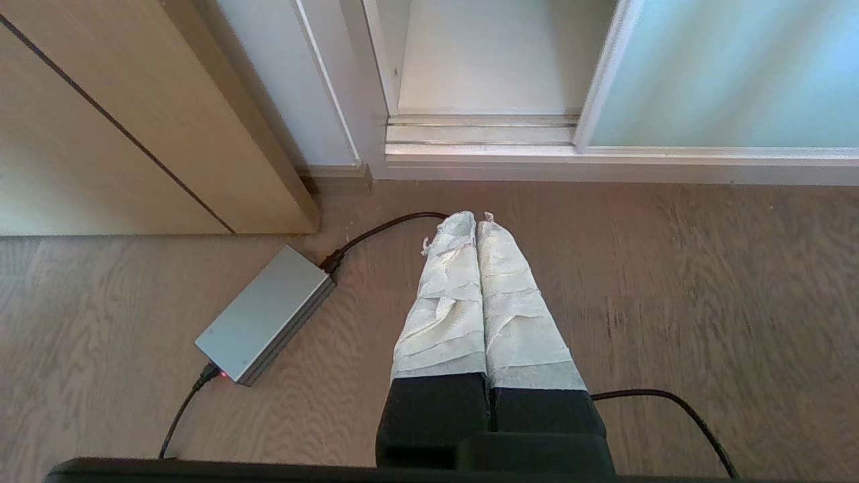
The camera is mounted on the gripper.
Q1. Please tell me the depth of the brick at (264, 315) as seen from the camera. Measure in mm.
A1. 704 mm.

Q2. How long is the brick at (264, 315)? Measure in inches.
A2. 8.4 in.

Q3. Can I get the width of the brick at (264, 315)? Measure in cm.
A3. 11.3 cm.

